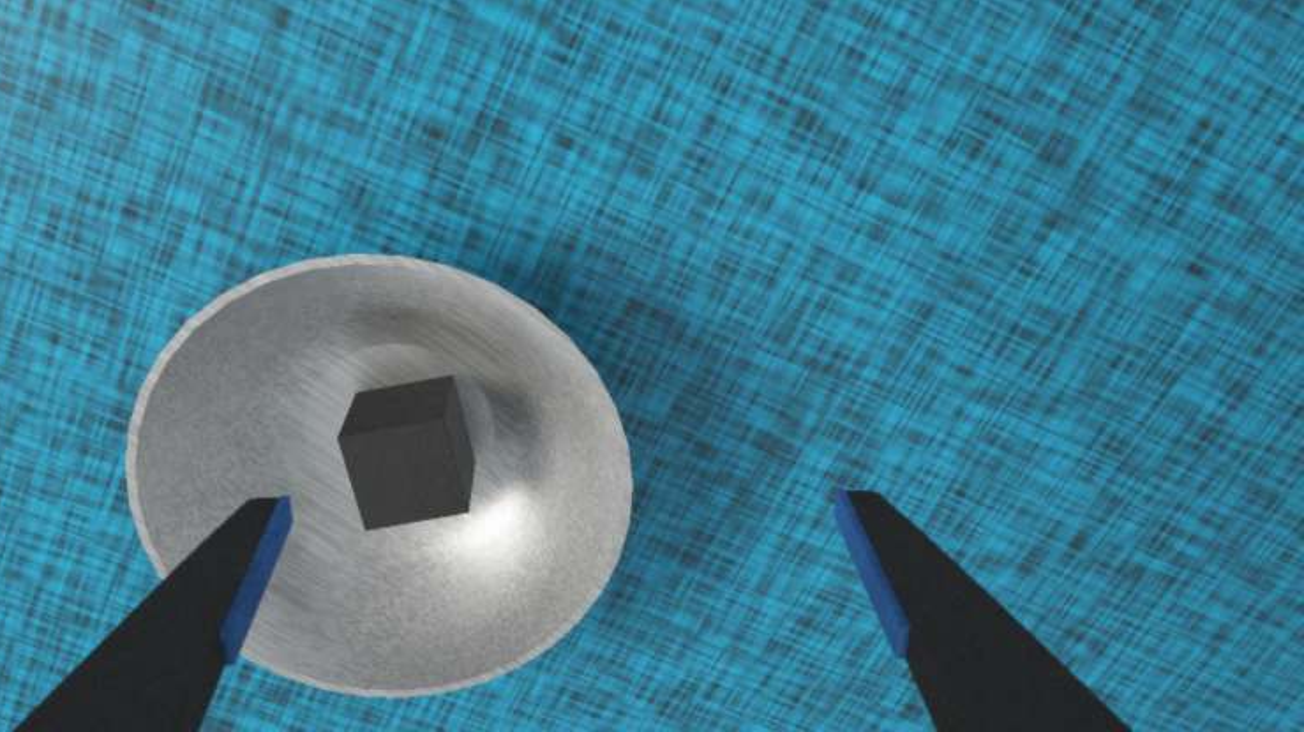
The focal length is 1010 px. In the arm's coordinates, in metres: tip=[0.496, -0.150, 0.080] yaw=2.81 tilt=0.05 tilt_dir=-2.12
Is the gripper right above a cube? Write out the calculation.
Cube: pixel (408, 454)
Where the gripper would land: (554, 253)
Gap right in the image ≈ -0.048 m
Gap up in the image ≈ -0.055 m
Image right, in the arm's axes = (cos(yaw), sin(yaw)) = (cos(2.81), sin(2.81)) = (-0.946, 0.326)
Image up, in the arm's axes = (-sin(yaw), cos(yaw)) = (-0.326, -0.946)
Move = gap right × image right + gap up × image up = -0.048 × (-0.946, 0.326) + (-0.055) × (-0.326, -0.946) = (0.063, 0.036) m
Goal = tip + move = (0.496, -0.150) + (0.063, 0.036) = (0.559, -0.114) m
Length of the move = √(0.063² + 0.036²) = 0.073 m
Lined up (within 0.02 m)? 0.073 ≥ 0.02, so no
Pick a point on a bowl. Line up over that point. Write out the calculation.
Bowl: pixel (406, 584)
Where the gripper would land: (554, 253)
Gap right in the image ≈ -0.055 m
Gap up in the image ≈ -0.120 m
Image right, in the arm's axes = (cos(yaw), sin(yaw)) = (cos(2.81), sin(2.81)) = (-0.946, 0.326)
Image up, in the arm's axes = (-sin(yaw), cos(yaw)) = (-0.326, -0.946)
Move = gap right × image right + gap up × image up = -0.055 × (-0.946, 0.326) + (-0.120) × (-0.326, -0.946) = (0.091, 0.096) m
Goal = tip + move = (0.496, -0.150) + (0.091, 0.096) = (0.587, -0.054) m
Length of the move = √(0.091² + 0.096²) = 0.132 m
Already lined up (within 0.02 m)? 0.132 ≥ 0.02, so no
